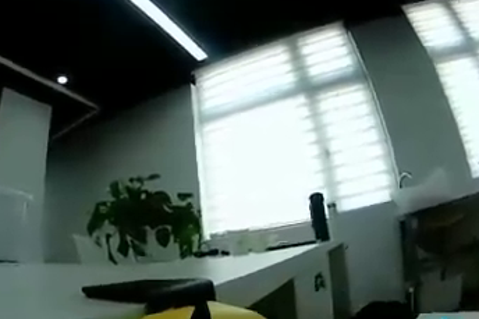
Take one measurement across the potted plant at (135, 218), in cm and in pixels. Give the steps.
Physical size ~ 40.6 cm
Opposite edges: (87, 222), (198, 213)
Apparent size = sqrt((198 - 87)**2 + (222 - 213)**2) = 111 px
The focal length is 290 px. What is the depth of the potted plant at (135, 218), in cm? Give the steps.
Depth = focal length * physical size / apparent size = 290 * 40.6 / 111 = 106.1 cm
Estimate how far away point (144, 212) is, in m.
1.00
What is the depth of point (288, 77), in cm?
275.1
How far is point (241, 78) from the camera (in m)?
3.05
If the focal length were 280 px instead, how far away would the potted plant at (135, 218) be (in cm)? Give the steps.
Depth = focal length * physical size / apparent size = 280 * 40.6 / 111 = 102.4 cm
